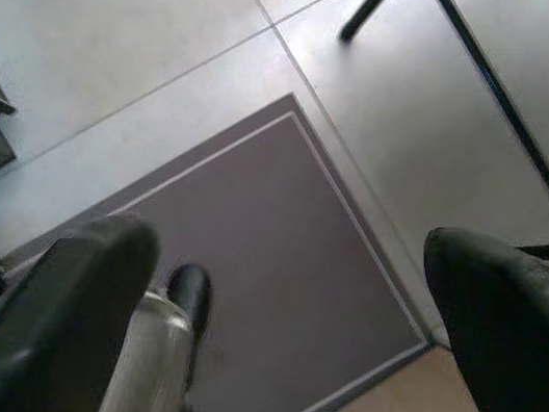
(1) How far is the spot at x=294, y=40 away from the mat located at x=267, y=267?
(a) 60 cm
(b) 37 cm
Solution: b
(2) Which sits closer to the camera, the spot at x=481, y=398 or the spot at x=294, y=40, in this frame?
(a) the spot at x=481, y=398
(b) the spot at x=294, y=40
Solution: a
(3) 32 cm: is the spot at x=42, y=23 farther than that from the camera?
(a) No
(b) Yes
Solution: b
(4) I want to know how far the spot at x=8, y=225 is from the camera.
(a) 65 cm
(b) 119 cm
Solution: a
